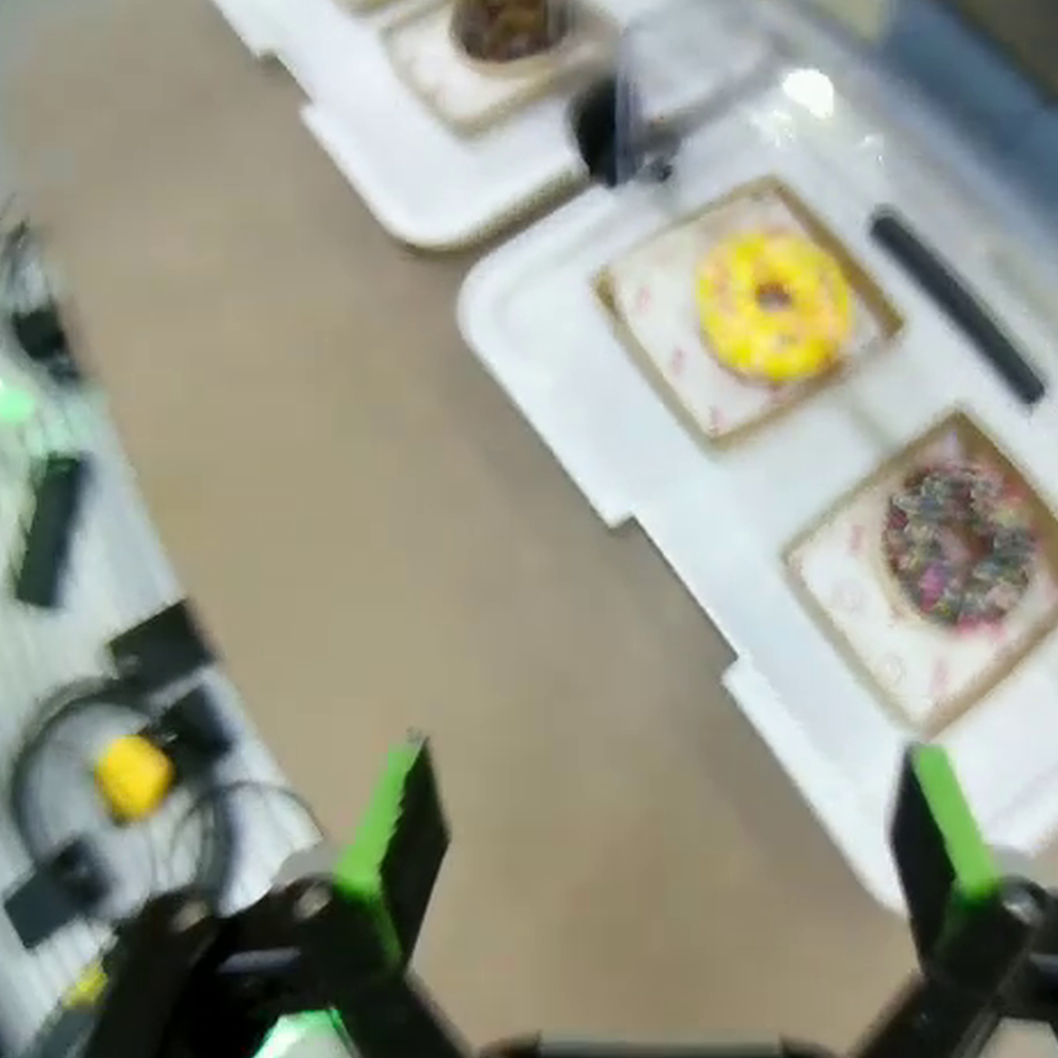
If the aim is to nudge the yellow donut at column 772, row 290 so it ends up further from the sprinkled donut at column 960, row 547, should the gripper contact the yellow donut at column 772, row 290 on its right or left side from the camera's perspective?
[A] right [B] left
A
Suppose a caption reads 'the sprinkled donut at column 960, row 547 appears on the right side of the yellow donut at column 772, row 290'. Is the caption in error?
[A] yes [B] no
B
